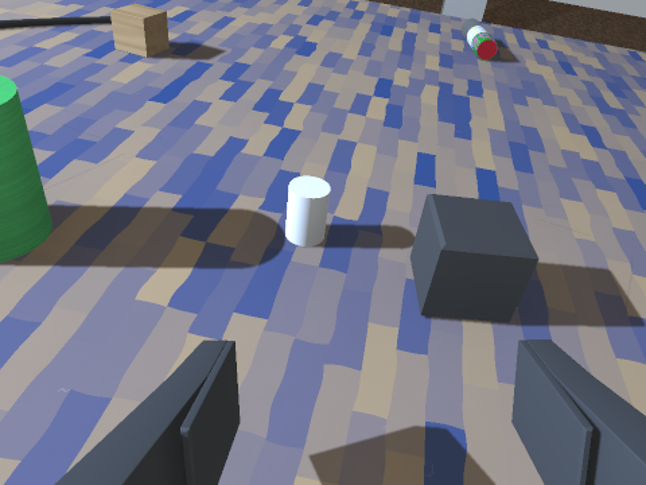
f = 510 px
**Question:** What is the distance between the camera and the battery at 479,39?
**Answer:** I'd say 430 mm.

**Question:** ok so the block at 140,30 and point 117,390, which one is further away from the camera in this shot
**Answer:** Farther: the block at 140,30

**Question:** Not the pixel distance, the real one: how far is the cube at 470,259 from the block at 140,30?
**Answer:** It comes to 279 mm.

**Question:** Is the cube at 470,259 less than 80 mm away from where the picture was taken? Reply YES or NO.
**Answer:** NO.

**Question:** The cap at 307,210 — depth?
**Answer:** 195 mm from the camera.

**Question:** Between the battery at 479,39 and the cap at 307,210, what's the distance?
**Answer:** Around 317 mm.

